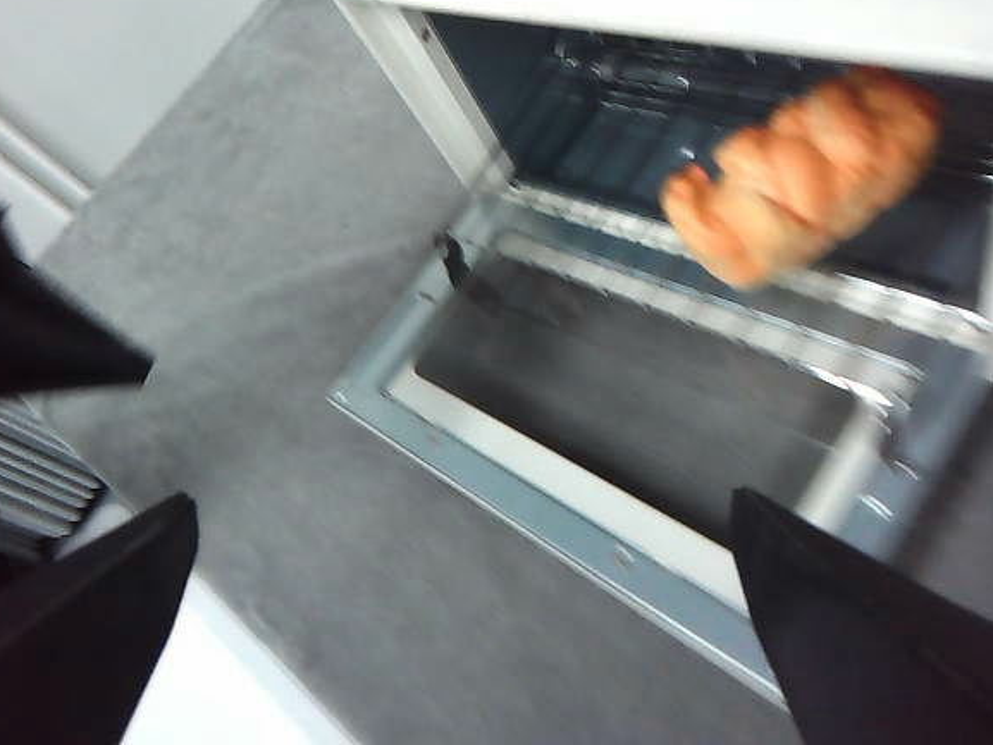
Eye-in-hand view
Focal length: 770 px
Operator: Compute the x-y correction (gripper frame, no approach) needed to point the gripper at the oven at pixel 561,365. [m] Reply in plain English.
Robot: The alignment correction needed for the oven at pixel 561,365 in the end effector's frame is 0.057 meters to the right and 0.111 meters down.
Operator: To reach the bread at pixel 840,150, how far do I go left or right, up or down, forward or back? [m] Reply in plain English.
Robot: The TCP reaches the bread at pixel 840,150 after a tool-frame translation of 0.143 meters to the right, 0.028 meters up and 0.196 meters forward.
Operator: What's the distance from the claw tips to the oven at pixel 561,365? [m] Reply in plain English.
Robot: The oven at pixel 561,365 is located 0.332 meters from the end effector's fingertips.
